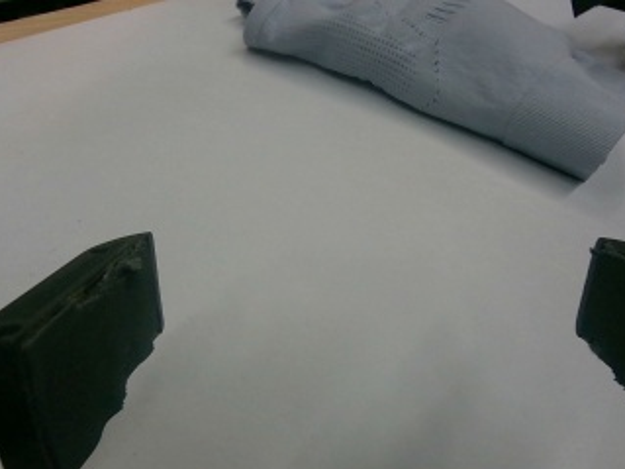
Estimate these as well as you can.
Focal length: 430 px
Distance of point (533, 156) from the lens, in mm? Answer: about 256 millimetres
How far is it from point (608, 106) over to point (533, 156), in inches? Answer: about 1.8 inches
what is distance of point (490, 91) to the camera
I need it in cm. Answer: about 25.9 centimetres
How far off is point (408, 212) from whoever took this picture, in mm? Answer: about 223 millimetres
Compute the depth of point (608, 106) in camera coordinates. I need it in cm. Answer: about 23.4 centimetres
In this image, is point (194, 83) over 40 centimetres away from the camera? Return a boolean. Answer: false
